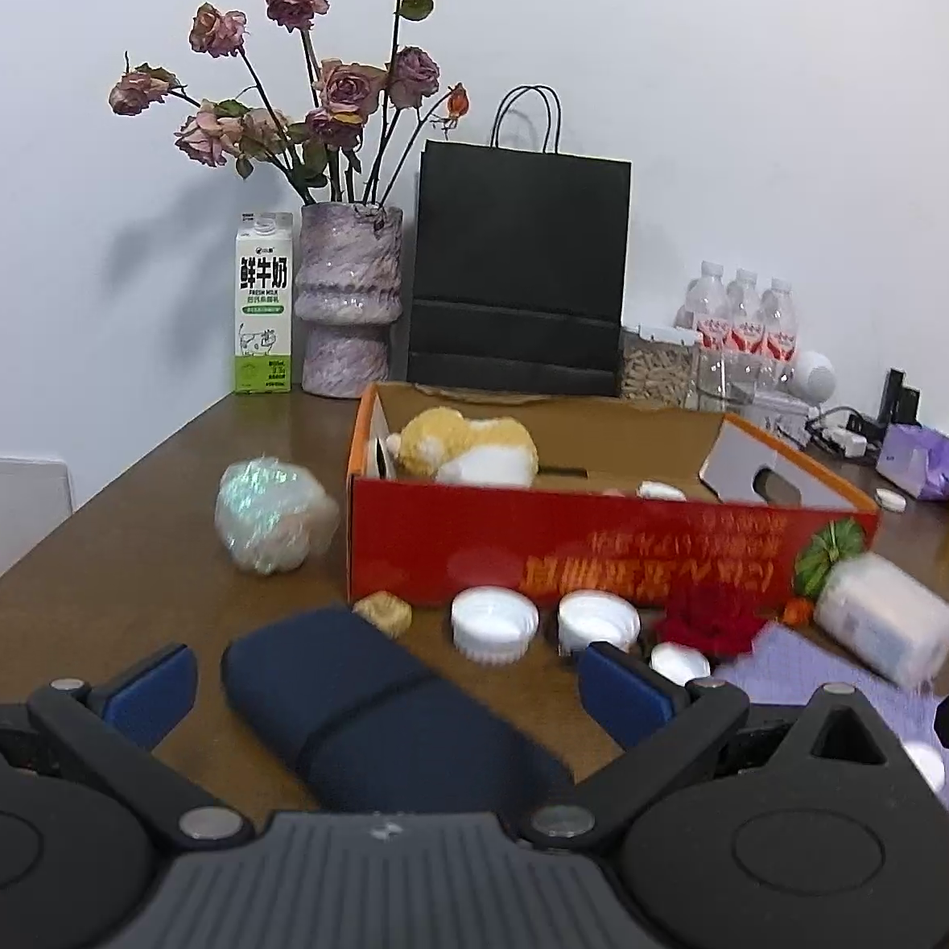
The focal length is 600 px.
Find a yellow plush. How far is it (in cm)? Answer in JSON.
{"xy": [444, 445], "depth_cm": 43.2}
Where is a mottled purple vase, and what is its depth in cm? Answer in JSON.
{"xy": [351, 245], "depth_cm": 65.9}
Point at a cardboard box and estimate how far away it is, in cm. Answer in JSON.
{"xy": [422, 539], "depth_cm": 29.1}
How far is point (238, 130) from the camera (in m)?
0.545
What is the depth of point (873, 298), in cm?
70.3
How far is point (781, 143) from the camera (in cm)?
63.8
